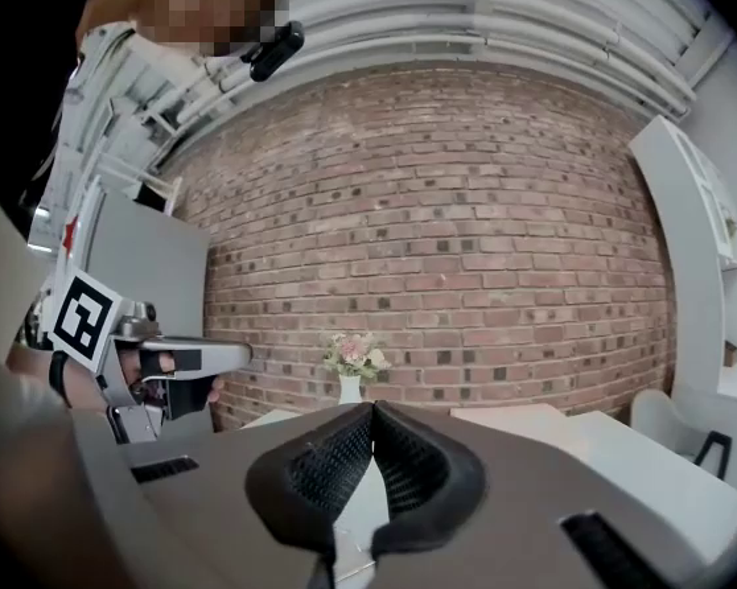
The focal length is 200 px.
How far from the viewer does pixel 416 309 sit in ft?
2.069

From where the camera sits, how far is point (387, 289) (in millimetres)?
659

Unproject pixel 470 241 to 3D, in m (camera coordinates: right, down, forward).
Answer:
(0.342, -0.182, 0.618)

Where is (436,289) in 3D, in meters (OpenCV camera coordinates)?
(0.219, -0.016, 0.624)

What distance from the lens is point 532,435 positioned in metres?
0.350

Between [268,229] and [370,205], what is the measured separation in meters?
0.454

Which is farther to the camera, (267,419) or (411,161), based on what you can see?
(411,161)

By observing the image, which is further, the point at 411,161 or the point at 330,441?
the point at 411,161

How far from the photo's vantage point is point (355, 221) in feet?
2.343

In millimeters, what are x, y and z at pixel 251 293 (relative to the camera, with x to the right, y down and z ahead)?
(-500, -6, 789)

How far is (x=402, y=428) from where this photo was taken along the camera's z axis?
8.0 centimetres

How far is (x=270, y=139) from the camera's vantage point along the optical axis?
896mm

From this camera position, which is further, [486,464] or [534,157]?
[534,157]

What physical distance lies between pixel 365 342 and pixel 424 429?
449 mm

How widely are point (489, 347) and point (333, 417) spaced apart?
0.632 metres

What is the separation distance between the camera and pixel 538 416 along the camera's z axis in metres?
0.423

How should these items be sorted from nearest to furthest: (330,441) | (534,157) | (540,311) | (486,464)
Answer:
(486,464) → (330,441) → (540,311) → (534,157)

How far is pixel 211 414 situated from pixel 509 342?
138.4 centimetres

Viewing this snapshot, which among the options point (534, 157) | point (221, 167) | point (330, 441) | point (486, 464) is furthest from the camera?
point (221, 167)

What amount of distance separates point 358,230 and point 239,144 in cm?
107.1

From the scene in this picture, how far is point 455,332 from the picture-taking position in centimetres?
59.6

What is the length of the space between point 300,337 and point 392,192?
640 millimetres

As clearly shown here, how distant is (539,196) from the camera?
1.891ft
